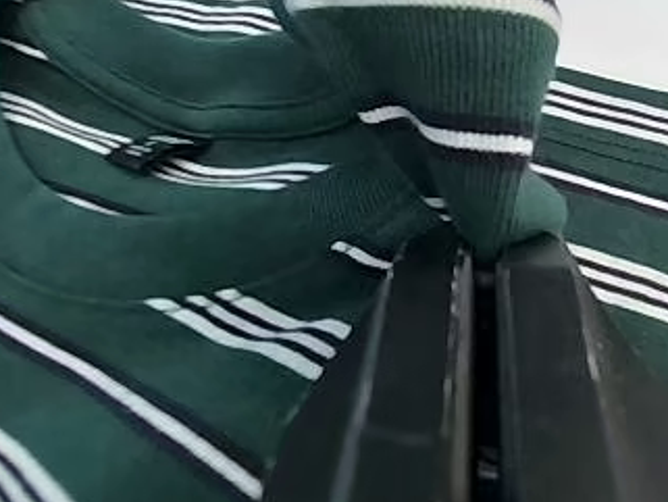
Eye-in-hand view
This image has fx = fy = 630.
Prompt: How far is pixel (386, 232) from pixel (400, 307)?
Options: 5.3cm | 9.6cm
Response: 5.3cm

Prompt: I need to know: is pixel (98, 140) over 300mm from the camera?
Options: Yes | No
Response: No

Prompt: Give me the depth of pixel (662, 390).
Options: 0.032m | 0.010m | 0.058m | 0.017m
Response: 0.058m

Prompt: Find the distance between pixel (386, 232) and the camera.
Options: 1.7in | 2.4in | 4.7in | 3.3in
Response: 4.7in

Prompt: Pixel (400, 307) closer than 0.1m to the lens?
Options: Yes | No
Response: Yes

